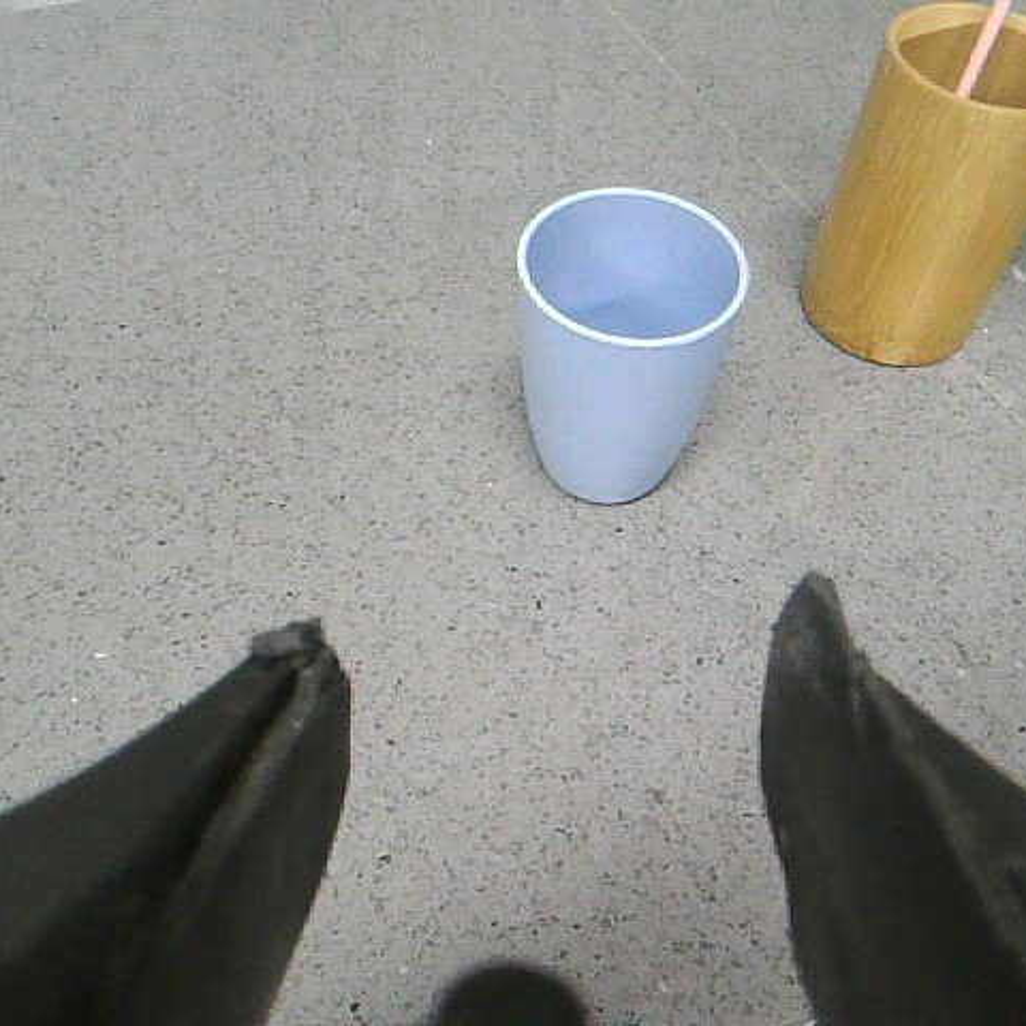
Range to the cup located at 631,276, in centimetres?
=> 39.9 cm.
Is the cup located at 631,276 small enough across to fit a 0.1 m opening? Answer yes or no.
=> Yes.
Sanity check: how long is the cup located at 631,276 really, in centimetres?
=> 11.8 cm.
